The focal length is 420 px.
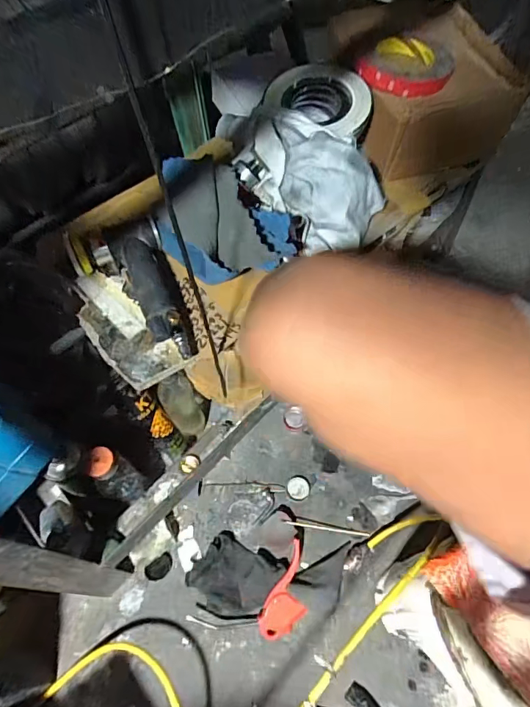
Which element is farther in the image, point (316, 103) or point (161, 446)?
point (161, 446)

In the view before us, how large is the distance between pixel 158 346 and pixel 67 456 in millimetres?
262

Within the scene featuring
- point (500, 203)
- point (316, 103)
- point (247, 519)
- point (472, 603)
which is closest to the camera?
point (472, 603)

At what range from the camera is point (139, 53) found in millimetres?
219

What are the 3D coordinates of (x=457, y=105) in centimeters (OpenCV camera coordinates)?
(23.5, -30.3, 50.8)

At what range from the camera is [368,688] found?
0.555 meters

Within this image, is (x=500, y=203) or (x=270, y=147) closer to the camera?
(x=270, y=147)

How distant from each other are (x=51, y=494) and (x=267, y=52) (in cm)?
71.8

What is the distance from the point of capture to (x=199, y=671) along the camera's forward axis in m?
0.583

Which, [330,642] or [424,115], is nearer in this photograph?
[424,115]

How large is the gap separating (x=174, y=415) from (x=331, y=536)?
329 millimetres

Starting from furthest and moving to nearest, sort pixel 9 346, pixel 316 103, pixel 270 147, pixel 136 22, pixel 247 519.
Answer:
pixel 9 346
pixel 247 519
pixel 316 103
pixel 270 147
pixel 136 22

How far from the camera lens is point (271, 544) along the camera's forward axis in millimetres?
654

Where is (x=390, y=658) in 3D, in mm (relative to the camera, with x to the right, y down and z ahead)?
(174, 420, 574)

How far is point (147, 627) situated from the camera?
2.004ft

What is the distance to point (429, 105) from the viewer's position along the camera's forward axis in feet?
1.645

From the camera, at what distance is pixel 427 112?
1.638 ft

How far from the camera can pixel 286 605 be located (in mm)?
596

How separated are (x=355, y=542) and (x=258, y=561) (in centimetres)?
15.5

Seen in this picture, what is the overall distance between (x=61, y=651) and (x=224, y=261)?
0.613 meters

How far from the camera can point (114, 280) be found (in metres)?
0.494

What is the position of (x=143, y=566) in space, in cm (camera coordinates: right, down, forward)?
(-18.7, 32.6, 63.9)

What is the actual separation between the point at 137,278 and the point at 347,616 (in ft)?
1.814
